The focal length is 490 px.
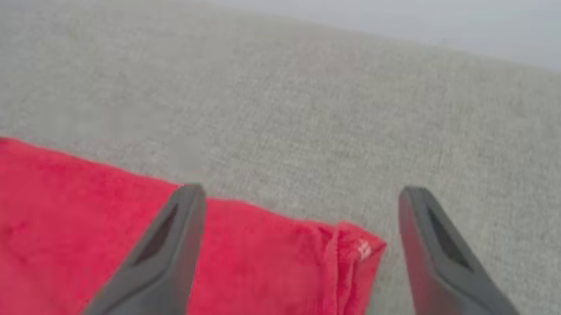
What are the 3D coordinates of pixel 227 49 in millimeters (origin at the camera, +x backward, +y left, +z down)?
(-332, 36, -74)

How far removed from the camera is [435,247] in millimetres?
92

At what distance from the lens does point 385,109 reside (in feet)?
0.946

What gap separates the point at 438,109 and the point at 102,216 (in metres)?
0.193

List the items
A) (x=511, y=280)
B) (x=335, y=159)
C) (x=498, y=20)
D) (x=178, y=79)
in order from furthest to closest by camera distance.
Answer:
1. (x=498, y=20)
2. (x=178, y=79)
3. (x=335, y=159)
4. (x=511, y=280)

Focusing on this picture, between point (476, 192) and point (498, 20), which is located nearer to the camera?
point (476, 192)

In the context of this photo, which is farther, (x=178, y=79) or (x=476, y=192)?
(x=178, y=79)

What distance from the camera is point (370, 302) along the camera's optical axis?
21.4 centimetres

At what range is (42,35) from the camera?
13.57 inches

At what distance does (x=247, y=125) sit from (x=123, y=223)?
8.5cm

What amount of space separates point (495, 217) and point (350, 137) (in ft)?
0.275

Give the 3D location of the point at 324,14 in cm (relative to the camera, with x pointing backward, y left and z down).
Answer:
(-56.1, -5.1, -16.7)

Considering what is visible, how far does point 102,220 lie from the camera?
236mm

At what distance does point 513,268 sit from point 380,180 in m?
0.072

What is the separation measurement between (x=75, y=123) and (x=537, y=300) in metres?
0.252

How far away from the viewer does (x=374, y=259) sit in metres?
0.217

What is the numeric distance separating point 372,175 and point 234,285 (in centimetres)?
9.0

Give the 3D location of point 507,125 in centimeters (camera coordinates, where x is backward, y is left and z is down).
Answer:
(-27.9, -13.0, -1.8)

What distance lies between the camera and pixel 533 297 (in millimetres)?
214

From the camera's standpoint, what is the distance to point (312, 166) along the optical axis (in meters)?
0.259

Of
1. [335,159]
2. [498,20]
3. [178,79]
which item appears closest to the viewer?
[335,159]

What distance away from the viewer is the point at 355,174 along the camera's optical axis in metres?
0.256
